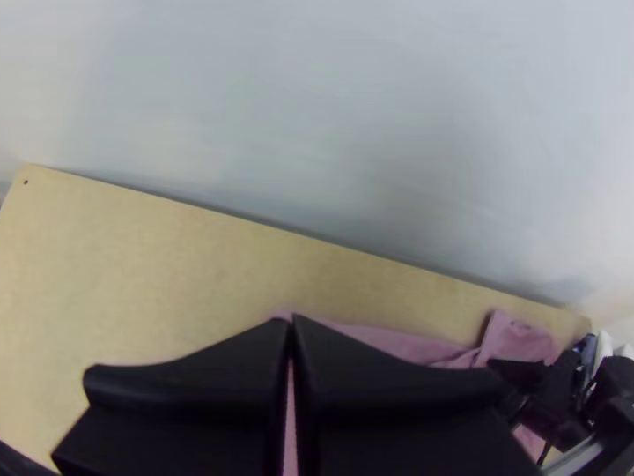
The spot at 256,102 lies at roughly 21.8cm from the camera.
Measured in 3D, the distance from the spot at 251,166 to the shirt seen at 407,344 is 26.3cm.
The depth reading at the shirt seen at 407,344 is 33.3cm.
